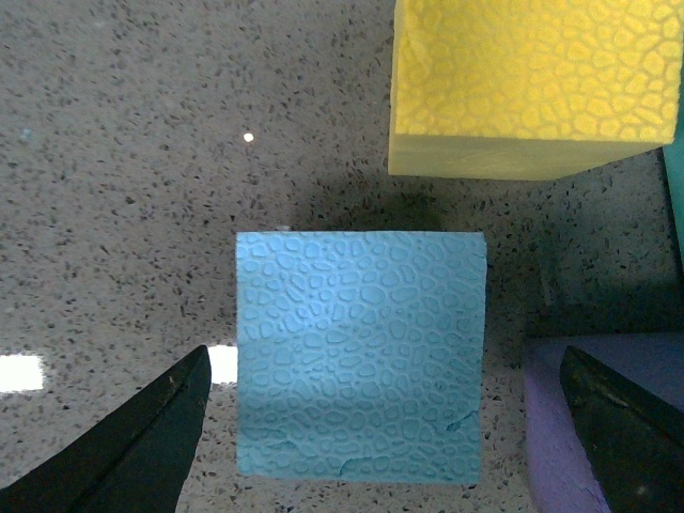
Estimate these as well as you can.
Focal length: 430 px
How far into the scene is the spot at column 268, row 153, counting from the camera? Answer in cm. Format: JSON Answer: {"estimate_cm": 15.1}
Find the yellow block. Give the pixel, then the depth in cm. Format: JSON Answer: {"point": [534, 86], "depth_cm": 8.2}
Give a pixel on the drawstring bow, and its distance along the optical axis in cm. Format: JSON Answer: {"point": null, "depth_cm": null}
